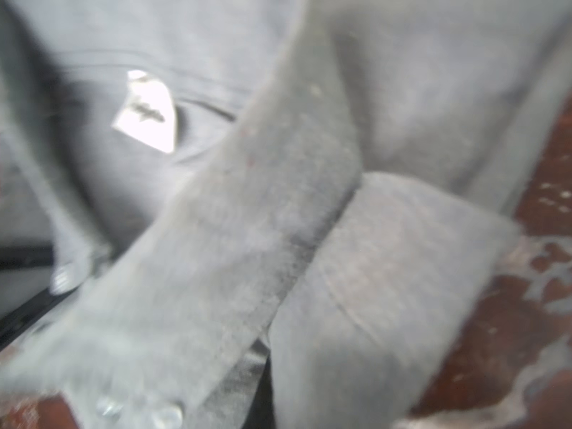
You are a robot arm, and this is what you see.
Between the point at 287,381 and the label located at 146,111, the one more in the foreground is the point at 287,381.
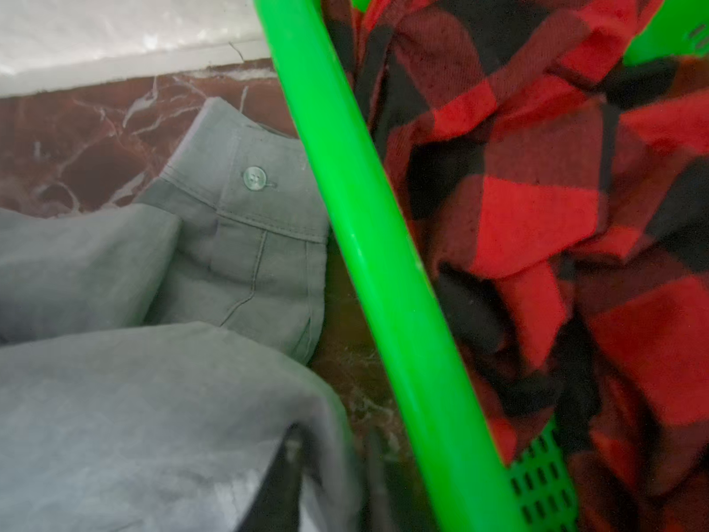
Between the point at 363,232 and the buttoned cuff located at 247,207, the one more in the foreground is the point at 363,232.
